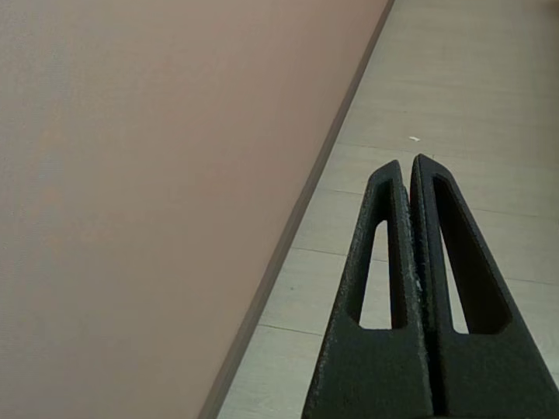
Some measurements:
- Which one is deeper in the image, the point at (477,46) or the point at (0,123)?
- the point at (477,46)
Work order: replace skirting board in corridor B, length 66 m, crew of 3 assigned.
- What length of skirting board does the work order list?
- 66 m
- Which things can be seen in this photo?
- A black two-fingered gripper, a pale plank floor, a pinkish-beige flat surface with a darker strip along its edge, and a tiny white scrap on the floor are in view.
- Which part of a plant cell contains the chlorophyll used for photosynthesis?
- Chlorophyll is found in the chloroplasts.
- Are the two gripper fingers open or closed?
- Closed together
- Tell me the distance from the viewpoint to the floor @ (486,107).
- about 144.4 cm
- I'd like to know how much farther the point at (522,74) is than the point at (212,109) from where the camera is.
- about 92.7 cm
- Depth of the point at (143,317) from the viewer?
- about 58.4 cm
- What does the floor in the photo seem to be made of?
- It seems to be made of pale wood or wood-effect planks.
